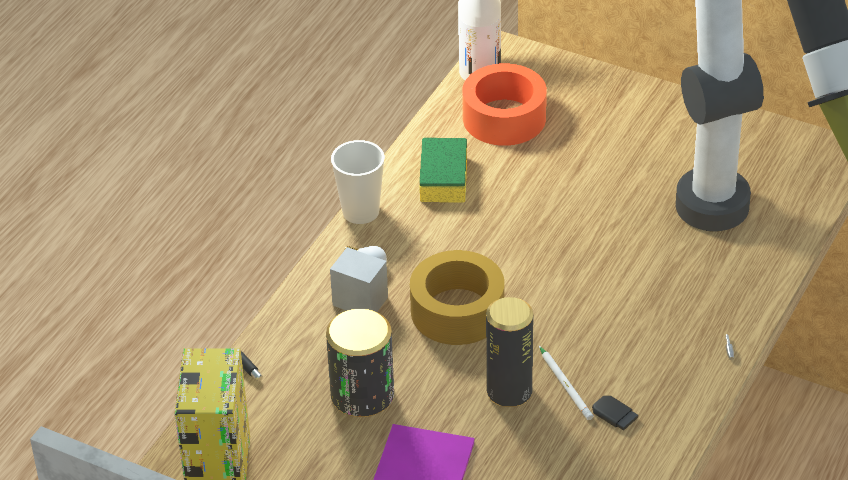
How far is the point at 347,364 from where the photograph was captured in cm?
262.5

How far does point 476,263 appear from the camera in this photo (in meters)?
2.799

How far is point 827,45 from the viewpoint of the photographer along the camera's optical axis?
2434 millimetres

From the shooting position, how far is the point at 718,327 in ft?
9.115

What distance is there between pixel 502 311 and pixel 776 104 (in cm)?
77.0

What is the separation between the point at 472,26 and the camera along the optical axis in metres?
3.053

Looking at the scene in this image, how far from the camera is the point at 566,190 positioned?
2961 mm

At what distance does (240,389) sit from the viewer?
2.568 metres

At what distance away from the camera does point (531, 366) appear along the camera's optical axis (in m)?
2.665

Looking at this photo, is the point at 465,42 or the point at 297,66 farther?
the point at 297,66

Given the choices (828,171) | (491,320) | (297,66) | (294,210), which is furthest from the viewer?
(297,66)

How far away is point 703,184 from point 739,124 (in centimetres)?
9.8

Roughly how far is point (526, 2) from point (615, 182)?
17.69 inches

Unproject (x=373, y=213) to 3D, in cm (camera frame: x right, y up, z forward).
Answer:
(-6.3, 3.3, 291.9)

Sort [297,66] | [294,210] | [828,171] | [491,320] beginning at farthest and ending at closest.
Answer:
[297,66] → [294,210] → [828,171] → [491,320]

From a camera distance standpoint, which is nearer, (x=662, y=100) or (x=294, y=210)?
(x=662, y=100)

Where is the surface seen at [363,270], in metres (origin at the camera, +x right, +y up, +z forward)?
(-0.072, -0.036, 2.775)

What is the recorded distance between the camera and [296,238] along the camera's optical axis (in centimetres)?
379.3

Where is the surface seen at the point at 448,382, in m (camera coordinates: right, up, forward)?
(0.029, -0.166, 2.723)

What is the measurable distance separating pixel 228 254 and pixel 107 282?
0.654 ft

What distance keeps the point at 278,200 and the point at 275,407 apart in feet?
3.906

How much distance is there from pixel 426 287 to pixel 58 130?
1.387 m
